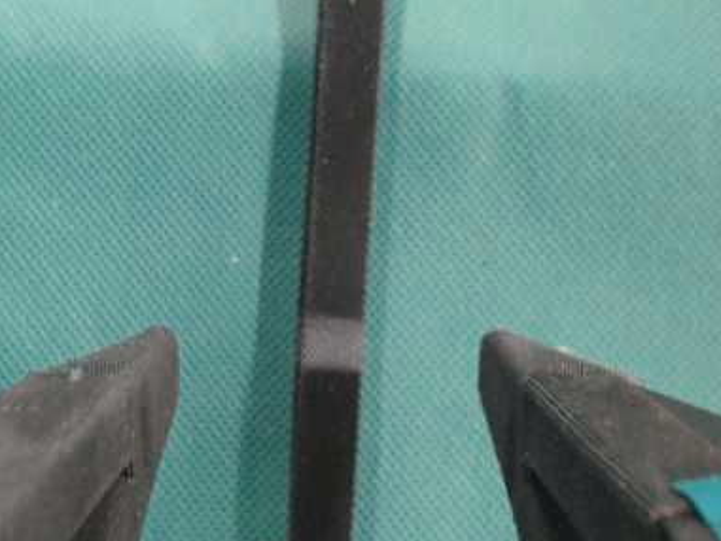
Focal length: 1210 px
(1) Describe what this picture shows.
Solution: A long dark strip runs up and down across a teal textured surface, with two dark grey gripper fingers at the lower left and right.
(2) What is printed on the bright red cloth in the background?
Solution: The textured surface in the background is teal green, not bright red, and no print is visible on it.
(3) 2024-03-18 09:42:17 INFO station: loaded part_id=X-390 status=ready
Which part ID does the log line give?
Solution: X-390
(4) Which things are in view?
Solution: Dark strip, teal textured surface, two gripper fingers
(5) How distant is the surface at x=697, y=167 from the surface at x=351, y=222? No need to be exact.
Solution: My estimate is 6cm.
